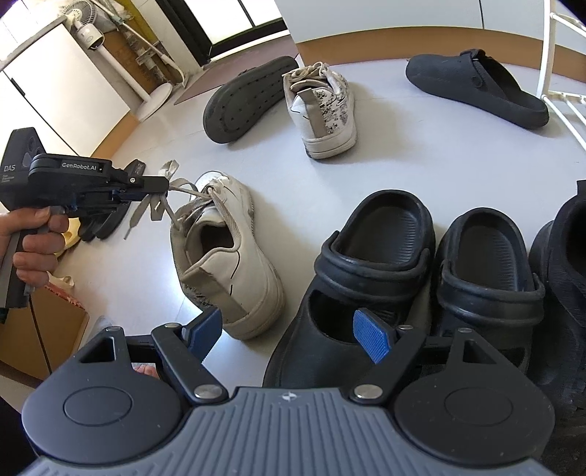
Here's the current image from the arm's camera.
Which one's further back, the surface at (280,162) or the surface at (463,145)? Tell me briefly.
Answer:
The surface at (280,162) is farther.
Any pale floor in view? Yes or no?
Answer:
Yes.
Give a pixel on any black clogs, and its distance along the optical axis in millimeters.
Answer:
(377,234), 258 mm
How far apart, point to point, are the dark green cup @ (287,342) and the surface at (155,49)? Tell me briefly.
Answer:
This image doesn't seem to have a dark green cup in it.
